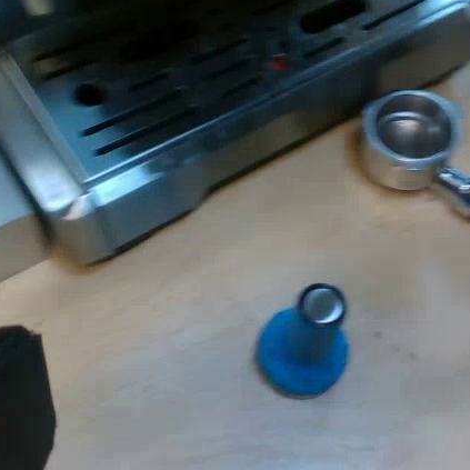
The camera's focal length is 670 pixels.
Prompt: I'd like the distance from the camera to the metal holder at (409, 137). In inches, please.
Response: 17.4 in

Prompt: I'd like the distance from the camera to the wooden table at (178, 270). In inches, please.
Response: 15.7 in

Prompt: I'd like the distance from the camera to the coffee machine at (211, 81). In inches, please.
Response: 15.8 in

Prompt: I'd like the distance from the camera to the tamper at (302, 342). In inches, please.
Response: 13.3 in

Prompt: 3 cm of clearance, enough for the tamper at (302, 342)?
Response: nope

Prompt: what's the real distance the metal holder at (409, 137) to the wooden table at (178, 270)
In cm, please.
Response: 17.4 cm

